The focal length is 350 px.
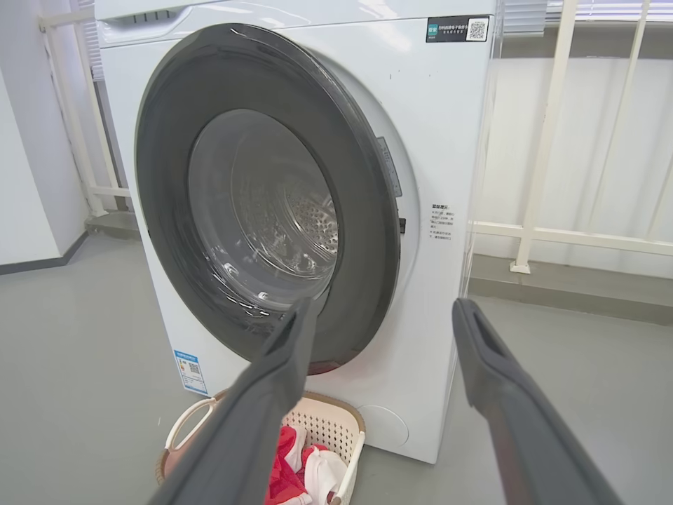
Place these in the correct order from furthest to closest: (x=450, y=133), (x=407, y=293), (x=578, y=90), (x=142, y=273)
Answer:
(x=142, y=273) > (x=578, y=90) > (x=407, y=293) > (x=450, y=133)

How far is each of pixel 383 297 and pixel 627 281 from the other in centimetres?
118.6

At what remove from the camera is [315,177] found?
1.670ft

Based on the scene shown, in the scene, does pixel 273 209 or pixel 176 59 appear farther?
pixel 273 209

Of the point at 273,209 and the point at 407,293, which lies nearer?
the point at 407,293

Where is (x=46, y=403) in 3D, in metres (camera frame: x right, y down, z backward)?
(-0.654, 0.342, -0.823)

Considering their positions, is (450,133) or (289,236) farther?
(289,236)

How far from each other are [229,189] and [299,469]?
1.569ft

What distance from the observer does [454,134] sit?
1.284 ft

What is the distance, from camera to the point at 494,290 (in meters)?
1.18

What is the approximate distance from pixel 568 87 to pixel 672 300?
0.77 metres

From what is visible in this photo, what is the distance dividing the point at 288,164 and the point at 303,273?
185 mm

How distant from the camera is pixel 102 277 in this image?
144.9 cm

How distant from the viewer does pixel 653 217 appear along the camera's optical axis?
1024 mm

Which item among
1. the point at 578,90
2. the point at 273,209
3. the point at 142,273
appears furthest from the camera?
the point at 142,273

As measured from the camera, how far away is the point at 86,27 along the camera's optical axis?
1.50 metres

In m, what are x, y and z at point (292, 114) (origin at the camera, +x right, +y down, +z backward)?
(-0.053, -0.168, -0.427)

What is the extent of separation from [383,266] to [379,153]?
13.9cm

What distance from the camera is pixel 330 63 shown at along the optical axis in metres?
0.42

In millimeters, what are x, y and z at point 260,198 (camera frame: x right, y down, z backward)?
(-126, -90, -591)

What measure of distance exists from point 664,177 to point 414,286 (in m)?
1.09

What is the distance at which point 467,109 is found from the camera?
0.38 meters

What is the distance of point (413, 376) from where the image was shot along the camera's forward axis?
539mm
